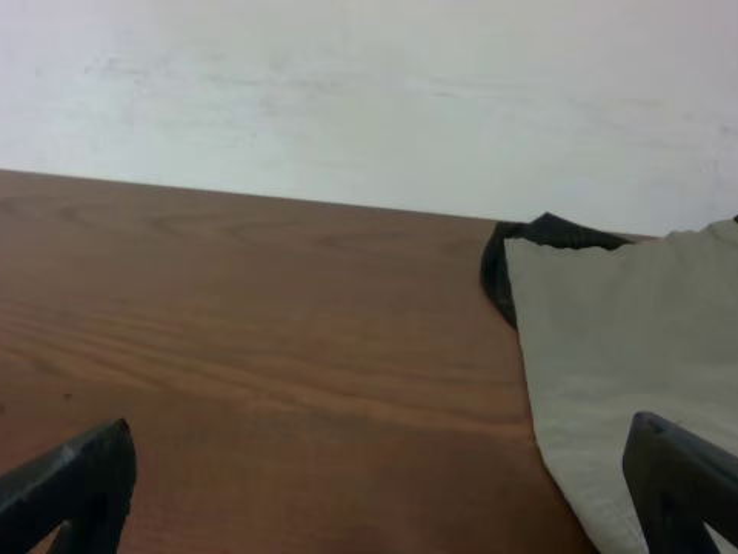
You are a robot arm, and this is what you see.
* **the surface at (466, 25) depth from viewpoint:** 0.50 meters
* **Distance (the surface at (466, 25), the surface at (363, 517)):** 0.46 meters
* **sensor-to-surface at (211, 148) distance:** 0.61 meters
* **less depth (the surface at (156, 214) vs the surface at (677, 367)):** The surface at (677, 367)
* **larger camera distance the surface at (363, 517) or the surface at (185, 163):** The surface at (185, 163)
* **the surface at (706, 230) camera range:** 0.52 meters
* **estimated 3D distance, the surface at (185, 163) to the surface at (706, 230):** 0.61 meters
